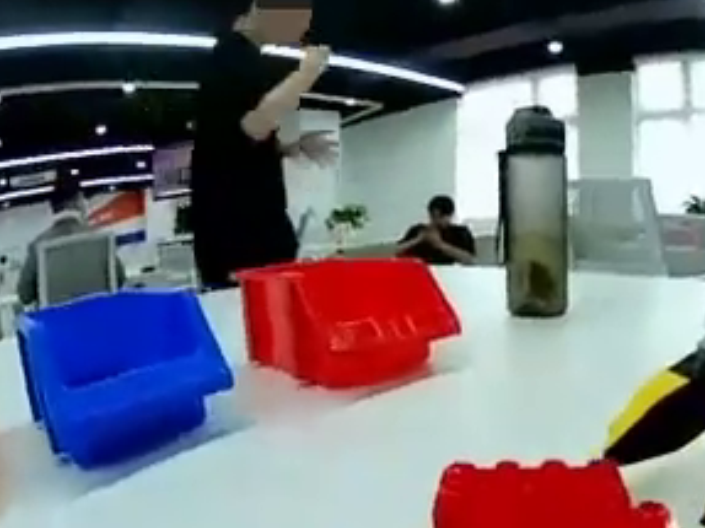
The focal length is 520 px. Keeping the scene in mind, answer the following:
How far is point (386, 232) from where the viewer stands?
623.9 centimetres

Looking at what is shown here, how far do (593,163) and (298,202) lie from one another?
3213 millimetres

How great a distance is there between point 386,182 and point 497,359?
5967mm

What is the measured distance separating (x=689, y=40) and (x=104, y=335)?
527.2 cm

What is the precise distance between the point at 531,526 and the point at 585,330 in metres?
0.38

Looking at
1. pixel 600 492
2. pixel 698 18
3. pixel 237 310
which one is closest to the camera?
pixel 600 492

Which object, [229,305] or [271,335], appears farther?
[229,305]

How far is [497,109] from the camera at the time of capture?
5.49 meters

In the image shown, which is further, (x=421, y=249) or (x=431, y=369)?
(x=421, y=249)

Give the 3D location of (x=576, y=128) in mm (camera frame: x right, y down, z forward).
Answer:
(2201, -1462, 4900)

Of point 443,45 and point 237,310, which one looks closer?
point 237,310

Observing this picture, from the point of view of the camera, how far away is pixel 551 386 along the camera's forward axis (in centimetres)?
30.9

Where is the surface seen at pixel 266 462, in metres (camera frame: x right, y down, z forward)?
(-0.048, 0.095, 0.246)

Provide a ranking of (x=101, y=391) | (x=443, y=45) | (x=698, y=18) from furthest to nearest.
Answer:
1. (x=443, y=45)
2. (x=698, y=18)
3. (x=101, y=391)

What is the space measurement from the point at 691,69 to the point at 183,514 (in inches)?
215.03

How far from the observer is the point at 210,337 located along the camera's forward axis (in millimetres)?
309

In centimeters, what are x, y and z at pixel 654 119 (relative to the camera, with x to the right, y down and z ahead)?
(282.1, -154.5, 435.3)

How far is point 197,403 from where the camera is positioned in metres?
0.30

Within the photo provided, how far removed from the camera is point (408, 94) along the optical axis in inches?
232.59

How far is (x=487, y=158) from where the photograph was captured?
557.9cm

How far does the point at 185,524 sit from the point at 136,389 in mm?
93

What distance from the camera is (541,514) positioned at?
5.17 inches

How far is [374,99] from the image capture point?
6.02m
